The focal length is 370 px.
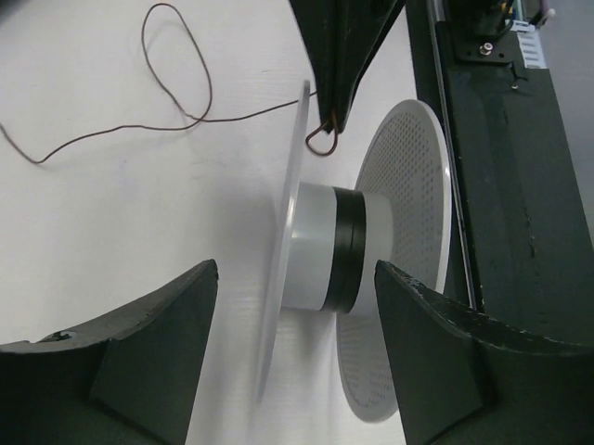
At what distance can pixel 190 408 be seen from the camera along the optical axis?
0.372 ft

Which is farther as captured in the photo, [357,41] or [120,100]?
[120,100]

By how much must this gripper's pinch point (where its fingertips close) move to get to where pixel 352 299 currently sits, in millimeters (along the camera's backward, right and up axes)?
(-57, 32, -24)

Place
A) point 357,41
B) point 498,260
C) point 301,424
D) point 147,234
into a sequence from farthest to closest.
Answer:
point 498,260 → point 147,234 → point 301,424 → point 357,41

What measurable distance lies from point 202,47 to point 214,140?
0.369ft

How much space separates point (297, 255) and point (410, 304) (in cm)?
9.8

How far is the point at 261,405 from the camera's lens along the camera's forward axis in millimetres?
295

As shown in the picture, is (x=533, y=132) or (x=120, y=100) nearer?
(x=120, y=100)

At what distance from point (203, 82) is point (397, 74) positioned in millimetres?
213

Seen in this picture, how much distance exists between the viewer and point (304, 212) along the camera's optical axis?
0.197m

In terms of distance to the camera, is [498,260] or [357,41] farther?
[498,260]

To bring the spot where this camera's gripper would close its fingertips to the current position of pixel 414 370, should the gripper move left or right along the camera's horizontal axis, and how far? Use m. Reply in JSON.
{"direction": "right", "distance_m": 0.033}

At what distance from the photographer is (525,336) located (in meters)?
0.076

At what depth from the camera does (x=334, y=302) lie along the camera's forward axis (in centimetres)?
20.9

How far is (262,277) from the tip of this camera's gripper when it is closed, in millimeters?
180

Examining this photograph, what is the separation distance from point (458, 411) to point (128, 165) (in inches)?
13.55

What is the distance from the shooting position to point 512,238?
362mm

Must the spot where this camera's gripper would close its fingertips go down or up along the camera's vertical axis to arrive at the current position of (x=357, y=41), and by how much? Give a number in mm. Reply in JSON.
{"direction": "up", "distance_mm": 95}

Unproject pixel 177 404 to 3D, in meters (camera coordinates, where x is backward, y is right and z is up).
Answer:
(-0.101, -0.034, -0.049)

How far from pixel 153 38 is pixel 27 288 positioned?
27.5 centimetres

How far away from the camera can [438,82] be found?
0.415 m

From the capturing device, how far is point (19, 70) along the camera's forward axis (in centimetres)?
35.5

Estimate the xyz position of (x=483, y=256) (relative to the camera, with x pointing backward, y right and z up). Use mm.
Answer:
(-354, 180, -28)

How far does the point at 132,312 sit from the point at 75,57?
0.385m

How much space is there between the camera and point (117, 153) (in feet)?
1.124

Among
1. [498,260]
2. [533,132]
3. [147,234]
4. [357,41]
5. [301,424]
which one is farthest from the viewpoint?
[533,132]

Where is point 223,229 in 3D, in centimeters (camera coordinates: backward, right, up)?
(-33.3, -6.9, -0.1)
